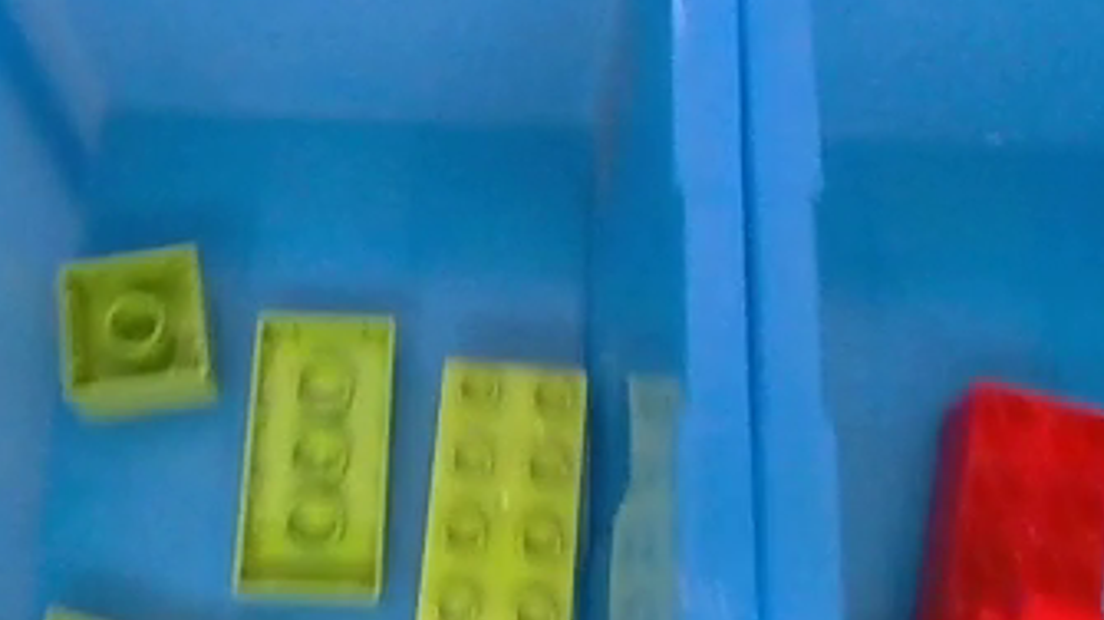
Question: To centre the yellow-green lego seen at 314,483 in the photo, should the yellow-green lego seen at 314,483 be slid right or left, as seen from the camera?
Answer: Right

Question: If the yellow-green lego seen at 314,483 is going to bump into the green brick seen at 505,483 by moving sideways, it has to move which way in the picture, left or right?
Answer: Right

